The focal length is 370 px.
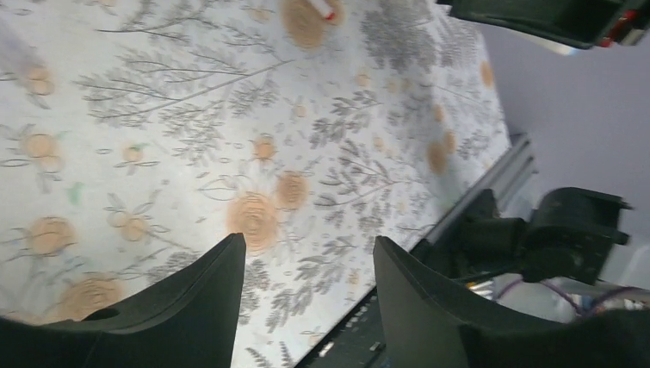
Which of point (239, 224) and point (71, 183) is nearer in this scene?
point (71, 183)

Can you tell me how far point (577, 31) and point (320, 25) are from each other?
0.635 ft

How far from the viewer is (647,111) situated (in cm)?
54.5

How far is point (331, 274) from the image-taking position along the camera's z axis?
11.82 inches

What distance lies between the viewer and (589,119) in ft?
1.943

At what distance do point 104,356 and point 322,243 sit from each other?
252 mm

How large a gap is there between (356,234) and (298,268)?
7.2cm

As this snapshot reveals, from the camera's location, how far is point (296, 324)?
270mm

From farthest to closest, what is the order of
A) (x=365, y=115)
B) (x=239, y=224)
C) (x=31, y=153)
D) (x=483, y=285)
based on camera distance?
(x=483, y=285) → (x=365, y=115) → (x=239, y=224) → (x=31, y=153)

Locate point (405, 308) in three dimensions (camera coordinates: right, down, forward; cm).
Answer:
(2.1, 3.3, 9.8)

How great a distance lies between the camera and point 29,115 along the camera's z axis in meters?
0.175

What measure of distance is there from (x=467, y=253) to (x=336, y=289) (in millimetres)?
197

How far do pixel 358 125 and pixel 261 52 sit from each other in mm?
113

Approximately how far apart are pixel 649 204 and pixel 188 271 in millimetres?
736

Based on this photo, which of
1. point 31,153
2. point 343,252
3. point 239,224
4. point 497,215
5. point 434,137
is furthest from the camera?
point 497,215

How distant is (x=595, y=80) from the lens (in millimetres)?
567

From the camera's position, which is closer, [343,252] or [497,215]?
[343,252]

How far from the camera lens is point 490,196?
0.505 meters

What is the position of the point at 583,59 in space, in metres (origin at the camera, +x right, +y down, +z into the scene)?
(0.388, -0.186, 0.566)

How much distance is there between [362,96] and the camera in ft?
1.158

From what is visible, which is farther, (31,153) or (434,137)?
(434,137)

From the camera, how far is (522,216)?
0.608 m

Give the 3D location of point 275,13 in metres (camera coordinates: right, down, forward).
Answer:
(-0.038, -0.132, 0.290)
